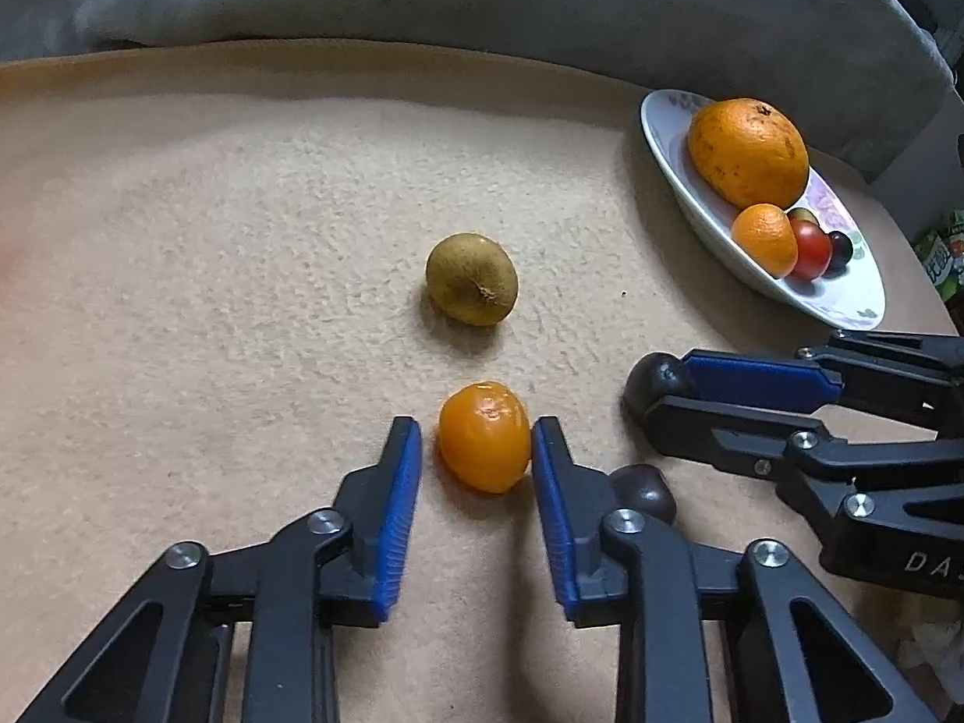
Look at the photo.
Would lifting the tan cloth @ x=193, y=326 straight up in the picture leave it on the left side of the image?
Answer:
Yes.
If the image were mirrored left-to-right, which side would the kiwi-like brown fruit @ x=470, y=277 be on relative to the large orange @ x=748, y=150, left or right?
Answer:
Right.
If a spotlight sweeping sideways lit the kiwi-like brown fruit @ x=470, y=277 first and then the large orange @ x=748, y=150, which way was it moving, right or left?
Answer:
Right.
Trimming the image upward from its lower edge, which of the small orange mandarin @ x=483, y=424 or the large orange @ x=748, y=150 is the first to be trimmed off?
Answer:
The small orange mandarin.
